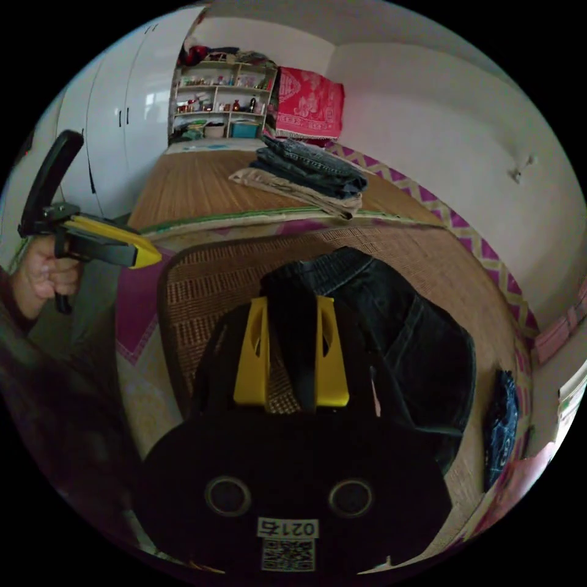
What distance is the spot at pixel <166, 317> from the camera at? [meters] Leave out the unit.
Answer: 0.246
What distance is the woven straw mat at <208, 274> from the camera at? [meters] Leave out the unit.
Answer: 0.315
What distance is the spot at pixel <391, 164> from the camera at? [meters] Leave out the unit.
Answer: 1.765
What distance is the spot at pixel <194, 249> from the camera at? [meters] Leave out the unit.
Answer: 0.342
